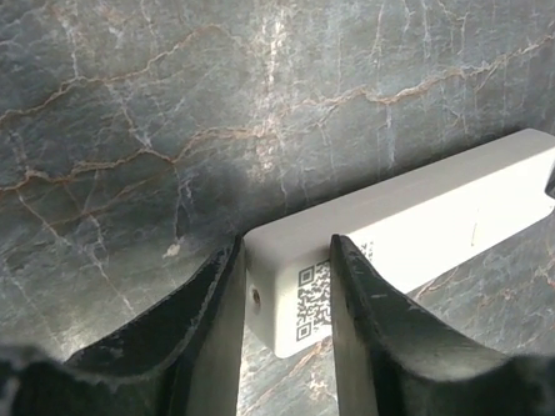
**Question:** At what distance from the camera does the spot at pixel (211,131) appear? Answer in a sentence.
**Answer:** Relative to the camera, the spot at pixel (211,131) sits at a depth of 13.6 cm.

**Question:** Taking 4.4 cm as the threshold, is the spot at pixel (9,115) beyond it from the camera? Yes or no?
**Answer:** yes

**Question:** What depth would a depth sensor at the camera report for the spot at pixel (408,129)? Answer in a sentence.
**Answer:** From the lens, the spot at pixel (408,129) is about 18.2 cm away.

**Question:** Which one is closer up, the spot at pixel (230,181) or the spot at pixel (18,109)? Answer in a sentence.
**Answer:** Of the spot at pixel (18,109) and the spot at pixel (230,181), the one nearer the lens is the spot at pixel (18,109).

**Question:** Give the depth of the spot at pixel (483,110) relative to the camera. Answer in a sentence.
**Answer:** The range from the camera to the spot at pixel (483,110) is 20.3 cm.

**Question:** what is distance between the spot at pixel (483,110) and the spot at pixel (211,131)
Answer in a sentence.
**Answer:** Going straight from the spot at pixel (483,110) to the spot at pixel (211,131) covers 11.8 cm.

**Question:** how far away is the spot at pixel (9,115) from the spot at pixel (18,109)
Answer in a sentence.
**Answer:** A string stretched from the spot at pixel (18,109) to the spot at pixel (9,115) would measure 0.2 cm.

